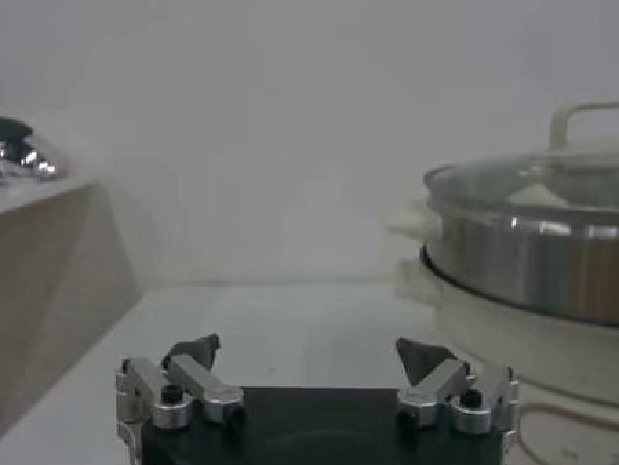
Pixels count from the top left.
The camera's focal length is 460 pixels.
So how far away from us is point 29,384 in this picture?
approximately 89 centimeters
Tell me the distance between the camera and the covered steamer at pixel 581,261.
approximately 27 centimeters
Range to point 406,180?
approximately 74 centimeters
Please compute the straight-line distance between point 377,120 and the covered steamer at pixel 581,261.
approximately 49 centimeters
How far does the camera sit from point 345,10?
approximately 69 centimeters
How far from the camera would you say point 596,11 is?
approximately 65 centimeters
